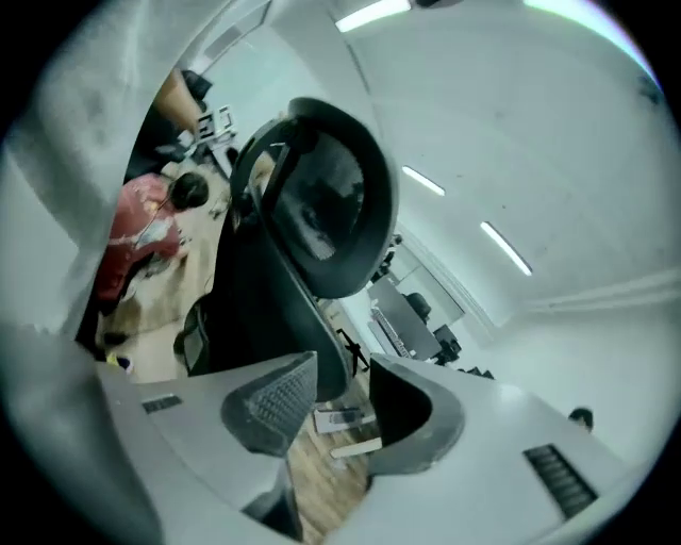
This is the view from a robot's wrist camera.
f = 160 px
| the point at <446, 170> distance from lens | 291 cm |
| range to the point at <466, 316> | 346 cm |
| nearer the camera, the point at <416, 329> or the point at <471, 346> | The point at <416, 329> |
